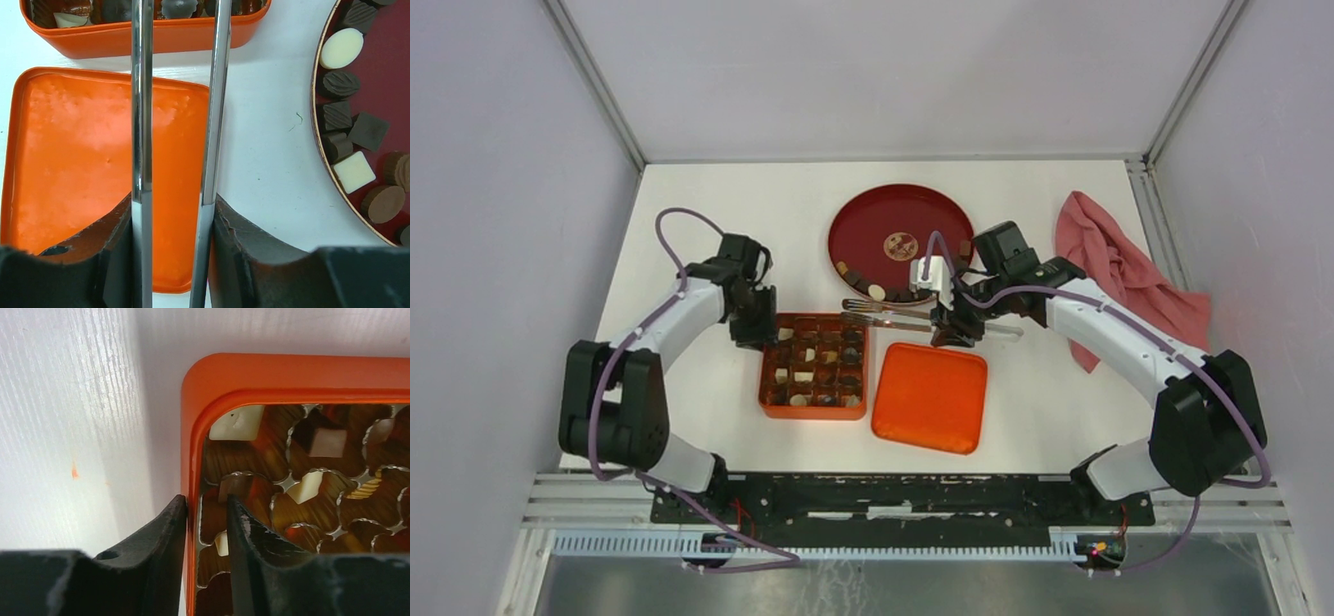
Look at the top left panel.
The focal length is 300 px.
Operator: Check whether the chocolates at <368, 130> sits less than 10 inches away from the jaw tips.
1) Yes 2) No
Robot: 1
